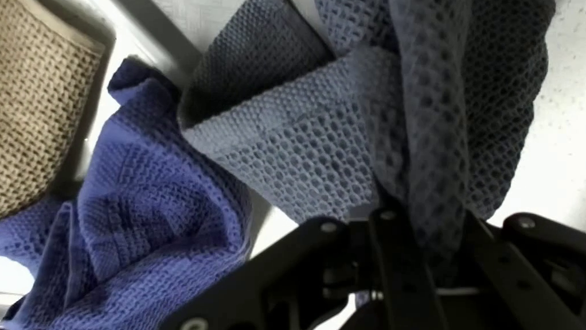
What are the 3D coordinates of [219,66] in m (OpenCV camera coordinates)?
(-0.040, -0.054, 0.232)

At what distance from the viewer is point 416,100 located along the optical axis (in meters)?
0.114

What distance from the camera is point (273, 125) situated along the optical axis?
0.169 meters

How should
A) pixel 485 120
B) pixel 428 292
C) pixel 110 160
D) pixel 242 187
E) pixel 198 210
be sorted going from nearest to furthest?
pixel 428 292, pixel 485 120, pixel 110 160, pixel 242 187, pixel 198 210

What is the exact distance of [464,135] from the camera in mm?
113

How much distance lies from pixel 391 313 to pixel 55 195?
0.884 feet

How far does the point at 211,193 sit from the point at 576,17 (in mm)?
245

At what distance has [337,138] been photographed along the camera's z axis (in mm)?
159

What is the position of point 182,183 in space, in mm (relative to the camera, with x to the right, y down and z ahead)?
(-66, 11, 256)

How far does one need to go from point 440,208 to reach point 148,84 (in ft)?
0.552

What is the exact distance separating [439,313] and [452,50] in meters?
0.072

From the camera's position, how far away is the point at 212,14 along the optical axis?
0.244 m

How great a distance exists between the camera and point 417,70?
0.114 m

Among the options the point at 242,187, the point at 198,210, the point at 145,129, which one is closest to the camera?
the point at 145,129

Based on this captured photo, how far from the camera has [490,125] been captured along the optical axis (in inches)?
6.32

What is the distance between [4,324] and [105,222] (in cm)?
9.9

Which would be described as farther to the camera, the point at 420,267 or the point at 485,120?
the point at 485,120

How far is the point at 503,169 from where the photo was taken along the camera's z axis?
0.159m

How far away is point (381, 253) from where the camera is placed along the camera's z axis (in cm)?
10.0

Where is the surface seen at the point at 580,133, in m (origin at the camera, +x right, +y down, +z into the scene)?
(0.208, -0.023, 0.288)

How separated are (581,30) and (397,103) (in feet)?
0.664

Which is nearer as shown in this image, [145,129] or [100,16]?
[145,129]

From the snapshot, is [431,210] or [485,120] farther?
[485,120]
